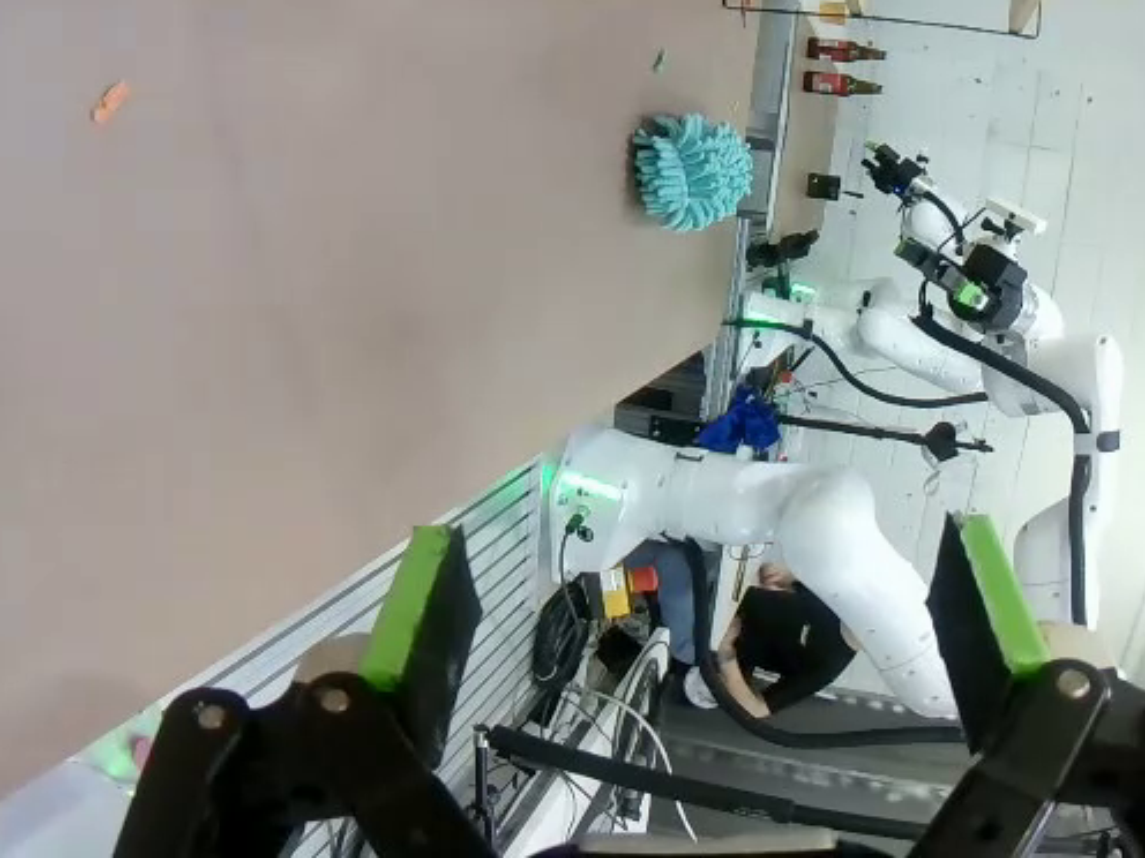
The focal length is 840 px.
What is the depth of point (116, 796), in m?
0.341
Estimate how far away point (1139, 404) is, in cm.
277.0
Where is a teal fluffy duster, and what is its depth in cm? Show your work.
Location: (693, 164)
Edges: (690, 114), (697, 229)
Size in the image = √((697 - 690)² + (229 - 114)²) = 115 px
Real size ≈ 10.8 cm
Distance = focal length × real size / size in the image = 840 × 10.8 / 115 = 78.9 cm
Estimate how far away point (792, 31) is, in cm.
198.7
